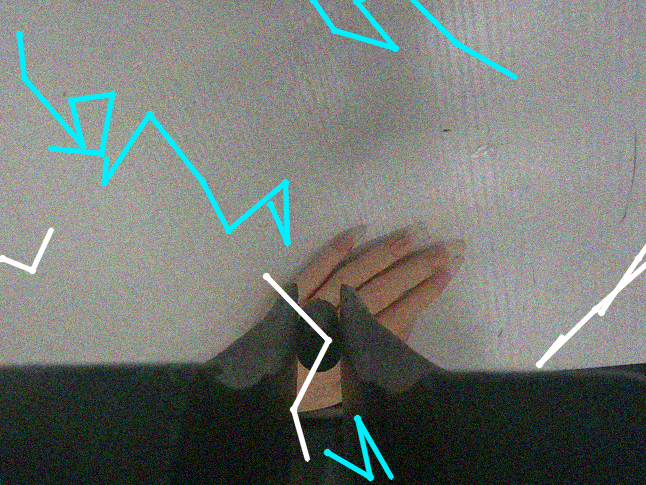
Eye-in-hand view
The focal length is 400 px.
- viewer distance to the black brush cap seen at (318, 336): 0.118 m
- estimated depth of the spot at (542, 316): 0.246 m
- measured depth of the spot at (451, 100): 0.192 m
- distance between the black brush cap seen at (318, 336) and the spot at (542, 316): 0.189 m
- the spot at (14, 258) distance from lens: 0.292 m
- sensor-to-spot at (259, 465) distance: 0.061 m
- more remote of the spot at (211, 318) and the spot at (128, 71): the spot at (211, 318)
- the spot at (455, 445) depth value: 0.030 m
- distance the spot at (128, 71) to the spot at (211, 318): 0.170 m
